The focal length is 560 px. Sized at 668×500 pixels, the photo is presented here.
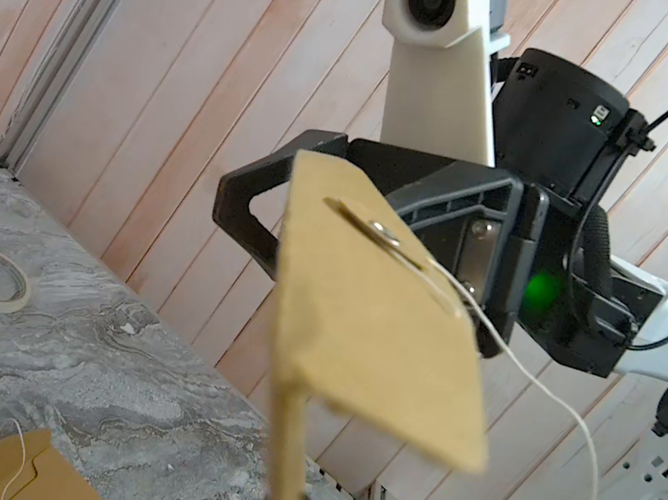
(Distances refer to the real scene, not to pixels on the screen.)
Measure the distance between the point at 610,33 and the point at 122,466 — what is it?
0.73m

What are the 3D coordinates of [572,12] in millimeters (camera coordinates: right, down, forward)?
(296, -282, 716)

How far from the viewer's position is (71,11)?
741mm

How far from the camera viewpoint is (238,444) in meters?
0.67

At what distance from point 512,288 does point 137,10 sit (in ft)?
2.43

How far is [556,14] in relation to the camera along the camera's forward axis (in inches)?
28.29

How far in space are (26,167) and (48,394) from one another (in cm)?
43.7

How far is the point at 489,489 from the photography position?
82.2 cm

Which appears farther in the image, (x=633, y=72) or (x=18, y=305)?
(x=633, y=72)

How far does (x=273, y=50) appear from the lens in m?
0.76

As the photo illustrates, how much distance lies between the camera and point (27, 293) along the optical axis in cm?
58.6

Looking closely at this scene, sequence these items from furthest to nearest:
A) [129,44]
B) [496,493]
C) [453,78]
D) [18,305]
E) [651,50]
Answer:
1. [496,493]
2. [129,44]
3. [651,50]
4. [18,305]
5. [453,78]

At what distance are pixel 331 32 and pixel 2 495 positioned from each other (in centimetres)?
61.8

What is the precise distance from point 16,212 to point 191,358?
0.29 meters

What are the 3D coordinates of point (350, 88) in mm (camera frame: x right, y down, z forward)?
(19, -210, 762)

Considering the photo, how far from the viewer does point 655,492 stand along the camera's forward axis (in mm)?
479

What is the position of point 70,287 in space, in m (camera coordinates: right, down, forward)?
(-0.325, 0.042, 0.658)

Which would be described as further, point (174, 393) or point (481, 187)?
point (174, 393)

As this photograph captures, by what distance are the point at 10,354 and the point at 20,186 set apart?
33.2 cm

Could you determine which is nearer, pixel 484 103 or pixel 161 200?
pixel 484 103

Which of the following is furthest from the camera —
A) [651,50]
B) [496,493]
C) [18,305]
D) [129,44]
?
[496,493]

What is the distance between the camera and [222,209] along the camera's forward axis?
7.64 inches

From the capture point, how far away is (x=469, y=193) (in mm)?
190
